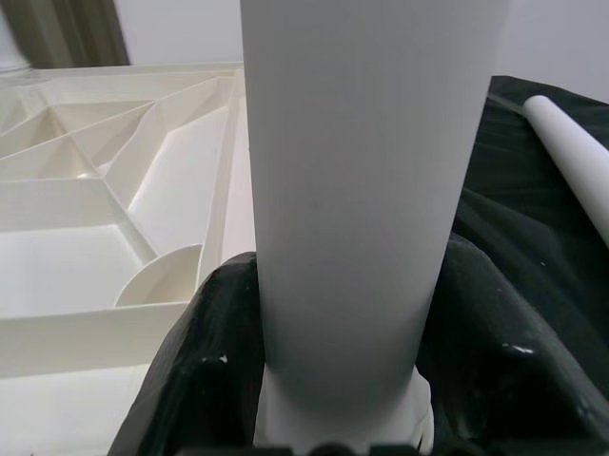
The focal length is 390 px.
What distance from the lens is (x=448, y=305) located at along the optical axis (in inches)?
2.58

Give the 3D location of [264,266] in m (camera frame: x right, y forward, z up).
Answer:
(-0.007, 0.068, -0.008)

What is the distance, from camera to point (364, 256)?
59 millimetres

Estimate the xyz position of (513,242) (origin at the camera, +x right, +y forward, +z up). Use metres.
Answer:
(0.121, 0.220, -0.012)

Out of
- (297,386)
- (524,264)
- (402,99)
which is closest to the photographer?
(402,99)

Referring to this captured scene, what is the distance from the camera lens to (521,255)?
209mm

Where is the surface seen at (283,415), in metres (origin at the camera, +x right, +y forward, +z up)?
(-0.005, 0.081, -0.041)

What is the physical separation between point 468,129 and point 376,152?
1.4cm

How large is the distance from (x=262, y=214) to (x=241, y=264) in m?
0.018

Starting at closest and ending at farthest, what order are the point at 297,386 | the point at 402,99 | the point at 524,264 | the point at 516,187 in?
the point at 402,99 → the point at 297,386 → the point at 524,264 → the point at 516,187

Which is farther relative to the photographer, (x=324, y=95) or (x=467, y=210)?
(x=467, y=210)

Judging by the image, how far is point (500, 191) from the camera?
28.3cm

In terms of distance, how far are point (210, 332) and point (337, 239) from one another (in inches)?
1.02

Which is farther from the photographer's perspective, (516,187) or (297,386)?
(516,187)

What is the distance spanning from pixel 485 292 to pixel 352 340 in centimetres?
2.4

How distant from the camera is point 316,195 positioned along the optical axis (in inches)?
2.25

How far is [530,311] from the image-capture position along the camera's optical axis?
0.201 ft

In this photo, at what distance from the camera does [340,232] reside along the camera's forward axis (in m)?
0.058

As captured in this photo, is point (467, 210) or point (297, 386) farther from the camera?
point (467, 210)

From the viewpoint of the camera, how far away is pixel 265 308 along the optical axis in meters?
0.072

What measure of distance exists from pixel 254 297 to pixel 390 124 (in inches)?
1.58

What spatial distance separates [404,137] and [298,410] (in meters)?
0.060

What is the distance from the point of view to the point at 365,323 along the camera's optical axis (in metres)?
0.065
